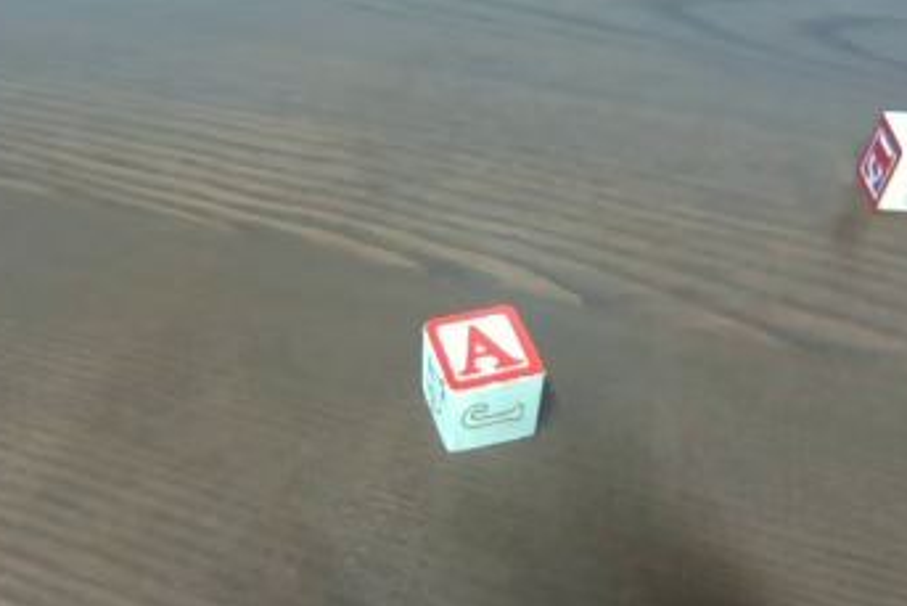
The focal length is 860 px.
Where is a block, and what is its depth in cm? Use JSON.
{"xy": [485, 369], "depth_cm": 25.2}
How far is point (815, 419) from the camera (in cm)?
28.0
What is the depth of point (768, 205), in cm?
35.5
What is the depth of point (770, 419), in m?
0.280
